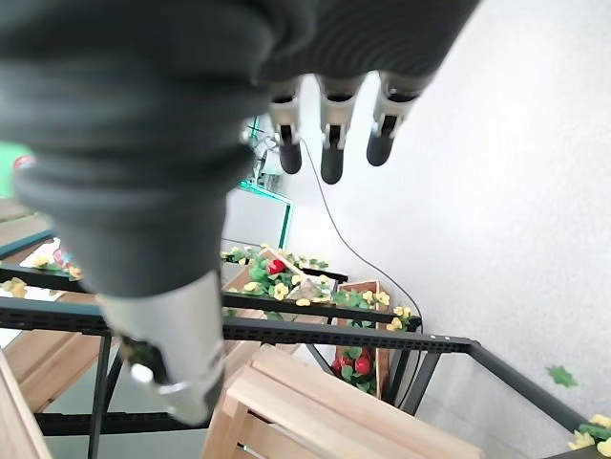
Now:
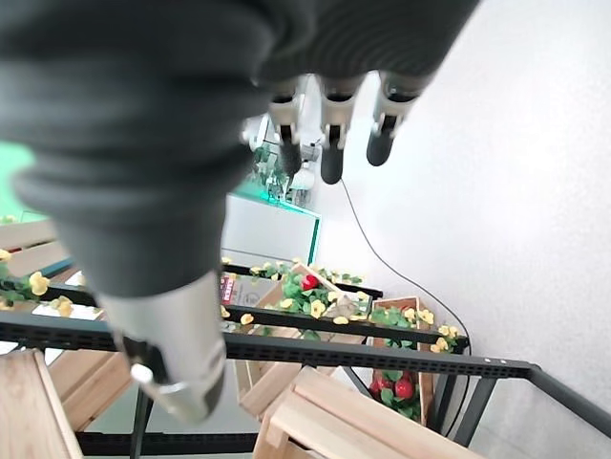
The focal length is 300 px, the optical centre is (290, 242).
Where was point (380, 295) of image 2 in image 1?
[345, 279]
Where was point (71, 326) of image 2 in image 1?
[26, 307]
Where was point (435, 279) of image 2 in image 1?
[394, 264]
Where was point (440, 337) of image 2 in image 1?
[395, 317]
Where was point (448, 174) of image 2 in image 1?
[409, 165]
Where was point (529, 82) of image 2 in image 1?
[485, 80]
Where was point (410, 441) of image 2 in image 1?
[356, 407]
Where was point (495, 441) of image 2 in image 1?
[440, 410]
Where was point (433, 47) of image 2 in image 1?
on the gripper
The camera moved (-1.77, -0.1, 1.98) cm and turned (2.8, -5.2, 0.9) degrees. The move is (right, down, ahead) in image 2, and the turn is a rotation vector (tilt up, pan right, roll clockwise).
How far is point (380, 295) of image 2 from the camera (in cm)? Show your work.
In image 1: (345, 279)
Lens distortion: small
With the camera's turn undone = (345, 279) rotated by (-2.8, 5.2, -0.9) degrees = (375, 294)
Shift in x = 375 - 380 = -5 px, too small to triangulate
Estimated depth ≈ 115.8 cm
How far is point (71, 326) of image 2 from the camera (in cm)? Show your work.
In image 1: (26, 307)
Lens distortion: small
With the camera's turn undone = (26, 307) rotated by (-2.8, 5.2, -0.9) degrees = (69, 321)
Shift in y = 321 - 326 = -5 px, too small to triangulate
Estimated depth ≈ 37.0 cm
